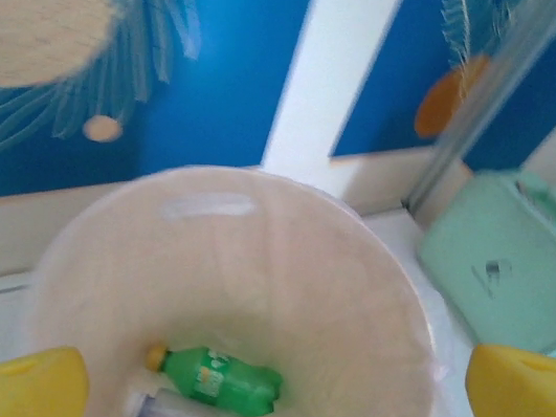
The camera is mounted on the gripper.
I'm trying to figure out how much farther back pixel [537, 338] is than pixel [266, 51]. Any idea, in cm? Leave out the unit. 8.4
What's the depth of pixel [125, 188] in this frame, in cm? Leave out the unit. 29.4
Any idea how far the slanting metal post at [520, 68] is from pixel [331, 126], in cm? Leave out the unit. 33.0
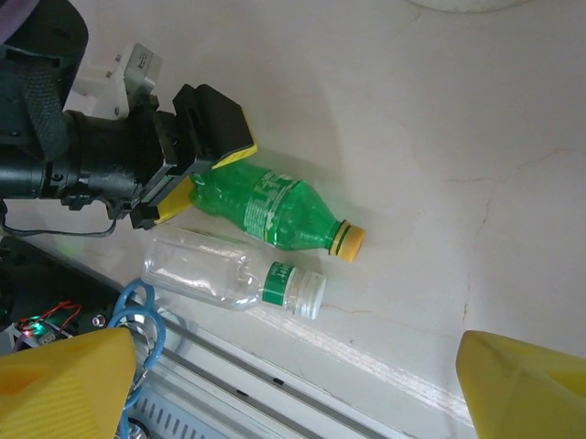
What's the depth of the yellow cap at [348, 240] in this frame, in cm? Leave out the unit. 29.2
Any idea how far the yellow cap at [348, 240] is from pixel [472, 390], in cm? Leave out the unit. 20.5
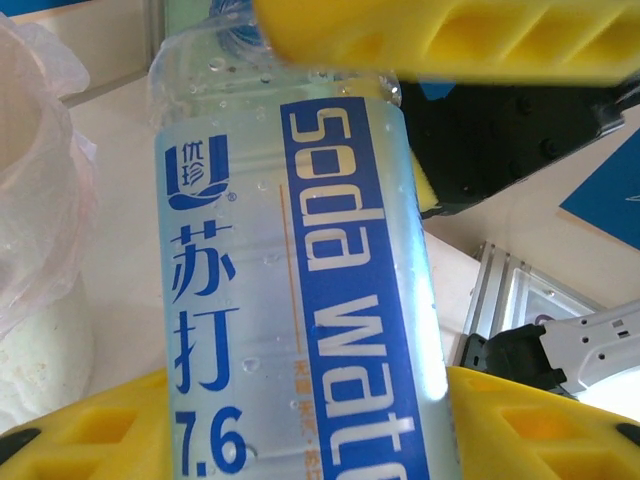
What's the depth of pixel [138, 39] in this frame, in cm? Leave out the unit. 72.1
Any idea how far pixel [559, 424] is from pixel [35, 120], in cm? Leave out the unit. 24.9
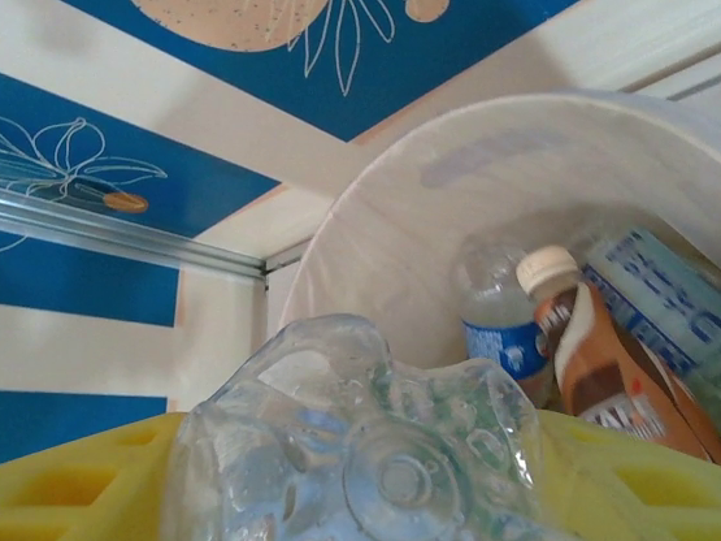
What's the depth of pixel [334, 142] in this frame, in cm? Leave out the unit. 58.1
Any idea how far the blue-labelled bottle at [499, 320] is from pixel [334, 142], in cm? Leave out the unit. 32.5
